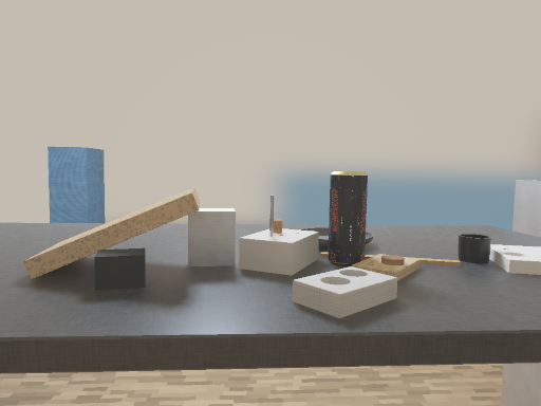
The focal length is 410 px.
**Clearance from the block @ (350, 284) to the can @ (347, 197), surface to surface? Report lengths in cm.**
9.2

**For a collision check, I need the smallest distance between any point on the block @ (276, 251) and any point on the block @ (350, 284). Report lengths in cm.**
7.5

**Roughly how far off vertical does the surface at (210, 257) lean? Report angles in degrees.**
0

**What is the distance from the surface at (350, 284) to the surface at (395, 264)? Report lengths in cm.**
15.9

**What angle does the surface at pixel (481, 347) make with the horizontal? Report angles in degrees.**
90

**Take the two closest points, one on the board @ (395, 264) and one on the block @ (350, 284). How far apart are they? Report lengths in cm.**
5.1

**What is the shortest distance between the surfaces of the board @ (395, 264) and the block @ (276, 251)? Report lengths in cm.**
6.7

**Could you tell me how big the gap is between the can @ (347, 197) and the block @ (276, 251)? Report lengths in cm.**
1.8

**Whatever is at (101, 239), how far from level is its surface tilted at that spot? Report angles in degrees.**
90

